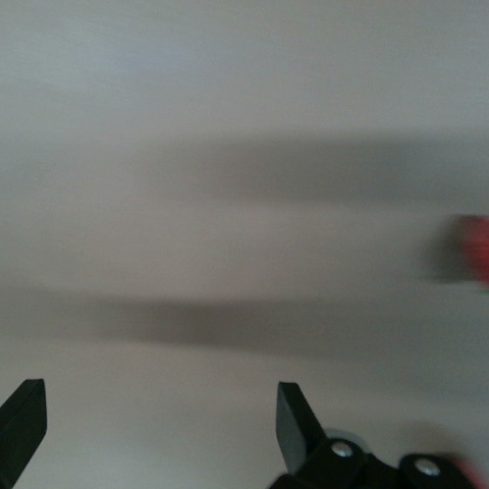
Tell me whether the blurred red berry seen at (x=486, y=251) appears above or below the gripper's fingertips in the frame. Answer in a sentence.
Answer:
In the frame, the blurred red berry seen at (x=486, y=251) is above the gripper's fingertips.
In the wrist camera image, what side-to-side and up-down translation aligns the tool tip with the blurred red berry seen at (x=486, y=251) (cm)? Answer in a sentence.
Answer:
The gripper is lined up with the blurred red berry seen at (x=486, y=251) once it moves 15.1cm right and 5.4cm up.
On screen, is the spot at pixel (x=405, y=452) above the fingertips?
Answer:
No.
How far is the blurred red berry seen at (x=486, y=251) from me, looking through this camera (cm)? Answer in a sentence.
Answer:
In this image, the depth of the blurred red berry seen at (x=486, y=251) is roughly 18.5cm.
